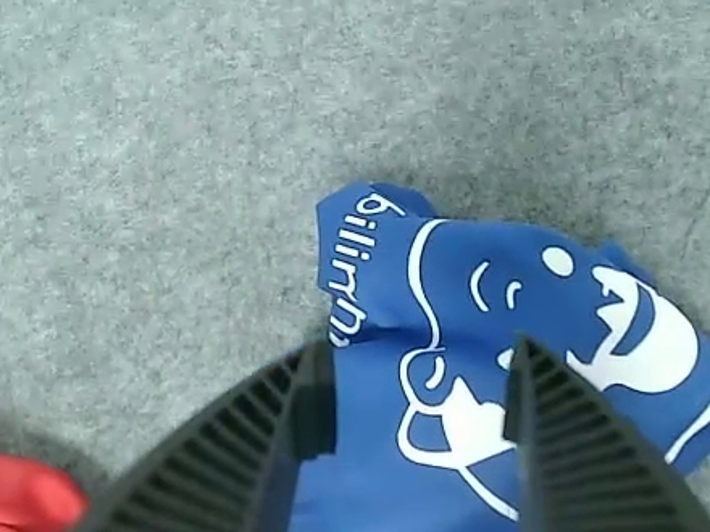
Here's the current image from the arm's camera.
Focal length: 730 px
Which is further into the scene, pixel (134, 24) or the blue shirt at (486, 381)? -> Pixel (134, 24).
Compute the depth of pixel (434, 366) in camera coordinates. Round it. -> 26 centimetres.
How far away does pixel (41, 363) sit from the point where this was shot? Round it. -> 35 centimetres.
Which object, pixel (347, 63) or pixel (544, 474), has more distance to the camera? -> Pixel (347, 63).
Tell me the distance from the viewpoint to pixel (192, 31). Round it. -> 38 centimetres.
